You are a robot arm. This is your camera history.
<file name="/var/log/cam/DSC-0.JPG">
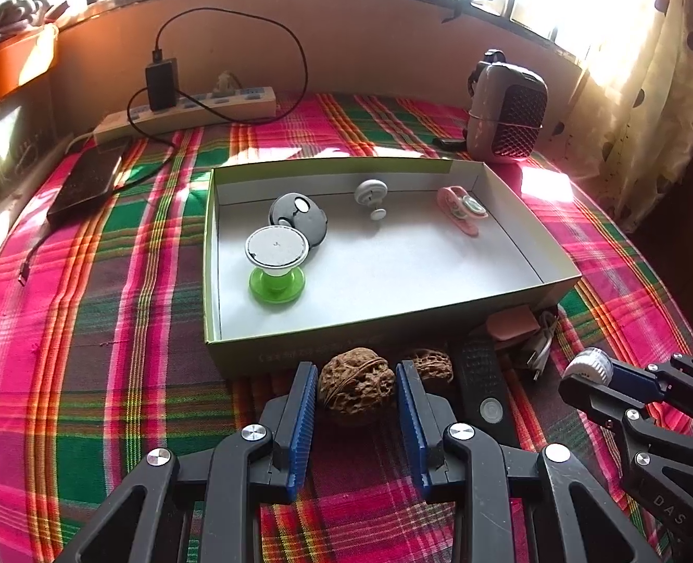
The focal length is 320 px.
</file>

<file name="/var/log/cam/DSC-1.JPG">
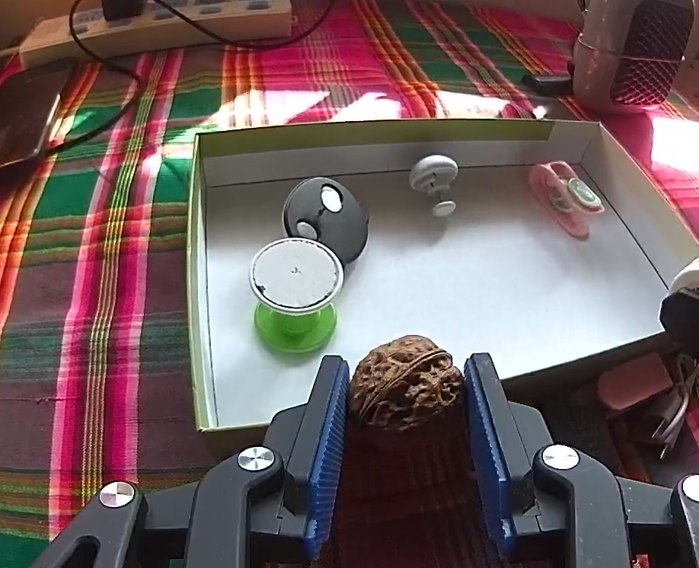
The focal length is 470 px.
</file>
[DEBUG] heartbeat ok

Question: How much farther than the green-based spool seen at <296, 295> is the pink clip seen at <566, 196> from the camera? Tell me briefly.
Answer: 0.069 meters more distance.

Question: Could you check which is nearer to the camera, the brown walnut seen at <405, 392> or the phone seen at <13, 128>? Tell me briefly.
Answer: The brown walnut, it seems.

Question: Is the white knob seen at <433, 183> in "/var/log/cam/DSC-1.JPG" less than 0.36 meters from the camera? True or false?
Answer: True.

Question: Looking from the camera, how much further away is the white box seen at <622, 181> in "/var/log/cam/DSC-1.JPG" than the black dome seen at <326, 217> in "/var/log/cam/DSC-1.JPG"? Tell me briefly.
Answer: That's about 0.040 meters.

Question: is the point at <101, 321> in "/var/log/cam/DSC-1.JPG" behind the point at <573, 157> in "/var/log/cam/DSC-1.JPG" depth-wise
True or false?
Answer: False.

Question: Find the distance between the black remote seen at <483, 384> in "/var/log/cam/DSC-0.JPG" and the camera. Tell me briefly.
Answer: Its depth is about 0.140 meters.

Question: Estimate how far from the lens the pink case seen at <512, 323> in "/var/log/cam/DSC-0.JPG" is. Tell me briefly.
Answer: Depth: 0.167 meters.

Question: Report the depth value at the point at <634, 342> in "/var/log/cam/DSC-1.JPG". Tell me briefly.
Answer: I'd estimate 0.156 meters.

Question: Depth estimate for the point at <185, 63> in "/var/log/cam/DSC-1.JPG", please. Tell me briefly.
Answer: It's about 0.328 meters away.

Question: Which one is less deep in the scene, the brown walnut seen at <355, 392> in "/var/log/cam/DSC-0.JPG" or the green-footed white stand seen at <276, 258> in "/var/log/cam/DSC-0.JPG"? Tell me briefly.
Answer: The closer one is the brown walnut.

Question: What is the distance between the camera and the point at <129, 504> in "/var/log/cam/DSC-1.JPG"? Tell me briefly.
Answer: Roughly 0.070 meters from the viewpoint.

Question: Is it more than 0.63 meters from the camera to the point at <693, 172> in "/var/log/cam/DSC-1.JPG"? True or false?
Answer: False.

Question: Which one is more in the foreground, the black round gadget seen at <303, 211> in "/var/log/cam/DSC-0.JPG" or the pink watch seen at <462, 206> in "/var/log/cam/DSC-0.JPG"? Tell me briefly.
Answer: The closer one is the black round gadget.

